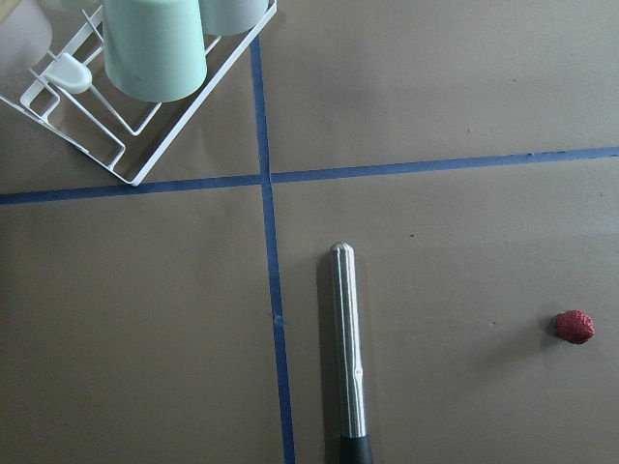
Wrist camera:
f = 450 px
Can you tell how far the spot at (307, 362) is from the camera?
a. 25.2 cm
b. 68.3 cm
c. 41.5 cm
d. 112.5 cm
c. 41.5 cm

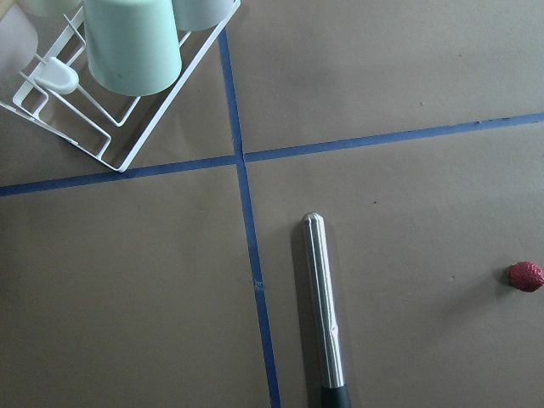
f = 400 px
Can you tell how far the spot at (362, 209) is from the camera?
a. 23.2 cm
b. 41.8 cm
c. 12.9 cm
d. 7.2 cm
b. 41.8 cm

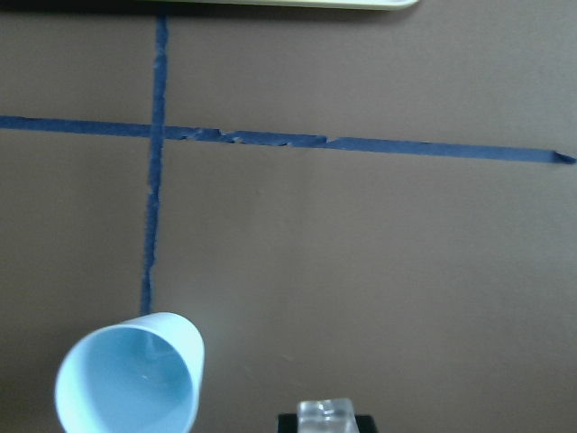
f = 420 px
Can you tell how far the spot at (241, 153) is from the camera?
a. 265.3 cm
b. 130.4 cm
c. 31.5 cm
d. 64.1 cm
c. 31.5 cm

